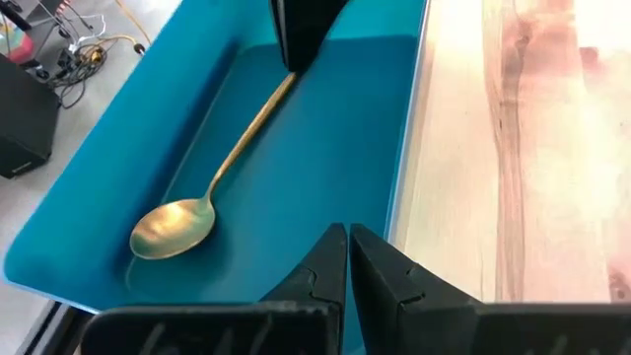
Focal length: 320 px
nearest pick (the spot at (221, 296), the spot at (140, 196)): spot at (221, 296)
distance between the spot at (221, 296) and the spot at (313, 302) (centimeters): 14.9
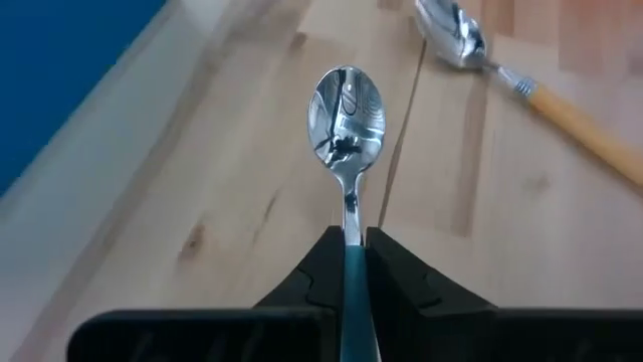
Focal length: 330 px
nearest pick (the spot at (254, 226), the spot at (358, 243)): spot at (358, 243)
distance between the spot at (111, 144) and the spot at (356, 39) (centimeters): 16.4
